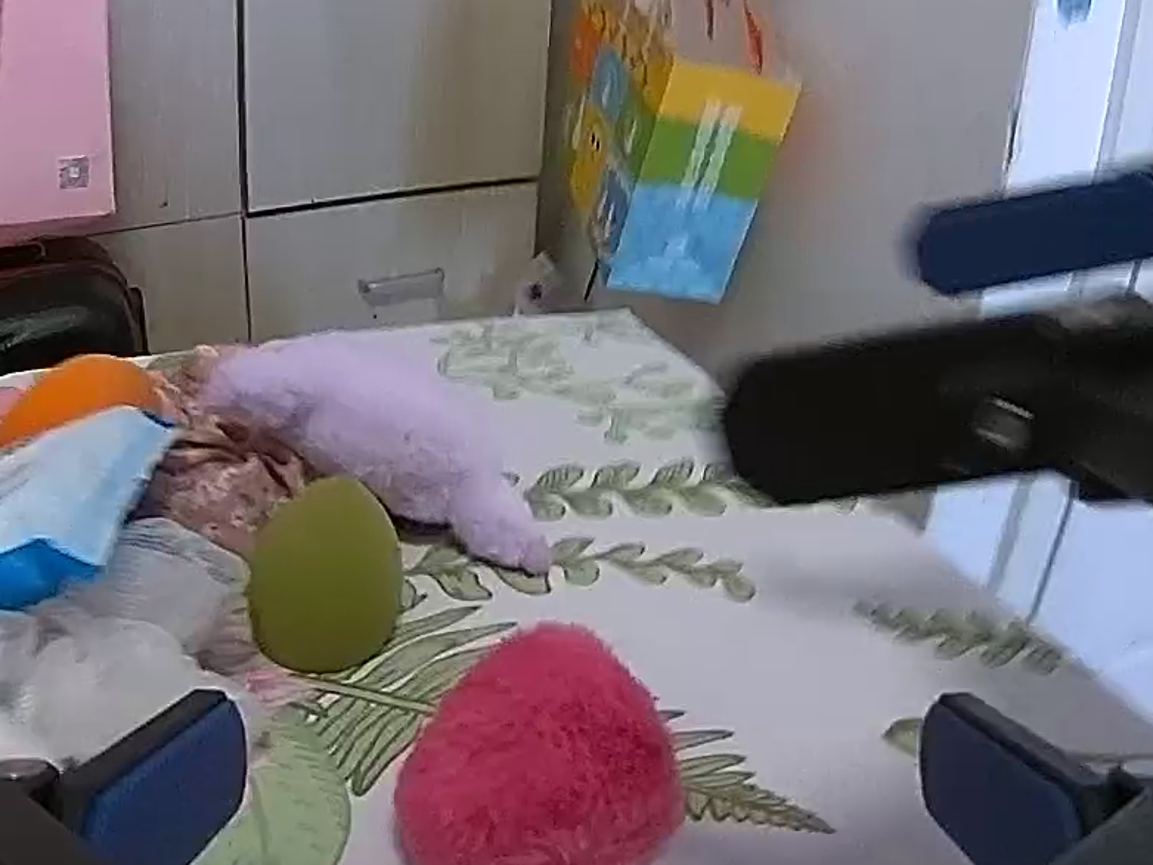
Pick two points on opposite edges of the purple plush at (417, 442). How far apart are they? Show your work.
Physical span ≈ 9.1 cm
Endpoints: (248, 348), (525, 503)
Span in pixels = √((525 − 248)² + (503 − 348)²) = 317 px
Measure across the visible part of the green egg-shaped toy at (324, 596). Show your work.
Physical span ≈ 4.9 cm
Endpoints: (324, 480), (324, 672)
Span in pixels = 672 − 480 = 192 px
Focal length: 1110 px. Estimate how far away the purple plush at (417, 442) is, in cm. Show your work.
Depth = focal length × physical span / span in pixels = 1110 × 9.1 / 317 = 31.9 cm
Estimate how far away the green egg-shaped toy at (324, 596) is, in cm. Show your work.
Depth = focal length × physical span / span in pixels = 1110 × 4.9 / 192 = 28.3 cm
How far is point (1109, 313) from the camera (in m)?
0.095
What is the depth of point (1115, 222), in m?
0.182
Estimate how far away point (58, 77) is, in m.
0.791
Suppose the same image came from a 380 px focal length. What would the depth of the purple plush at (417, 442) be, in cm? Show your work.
Depth = focal length × physical span / span in pixels = 380 × 9.1 / 317 = 10.9 cm
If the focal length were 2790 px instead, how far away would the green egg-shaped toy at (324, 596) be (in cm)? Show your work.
Depth = focal length × physical span / span in pixels = 2790 × 4.9 / 192 = 71.2 cm
